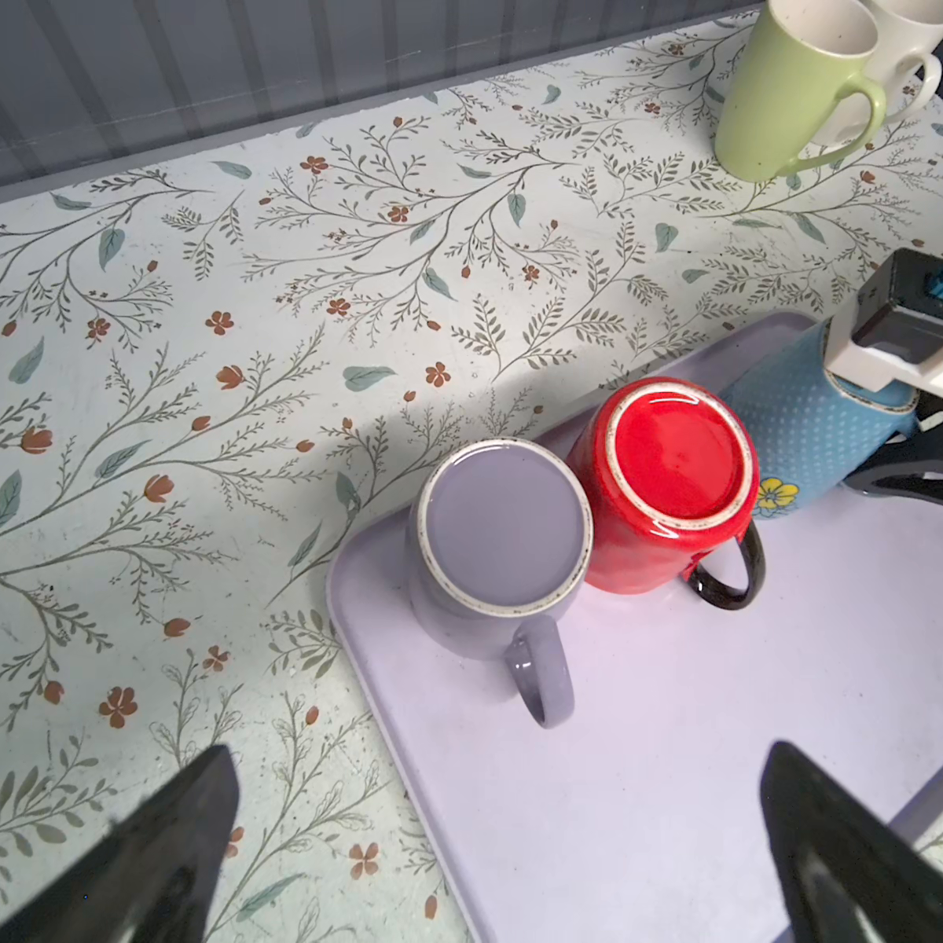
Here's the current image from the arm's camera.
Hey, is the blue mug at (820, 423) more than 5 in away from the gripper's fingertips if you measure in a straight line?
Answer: Yes
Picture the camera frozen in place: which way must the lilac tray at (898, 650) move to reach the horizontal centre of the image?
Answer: Left
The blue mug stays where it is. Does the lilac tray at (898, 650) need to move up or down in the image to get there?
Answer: Up
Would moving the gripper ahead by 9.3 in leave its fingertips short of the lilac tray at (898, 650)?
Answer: No
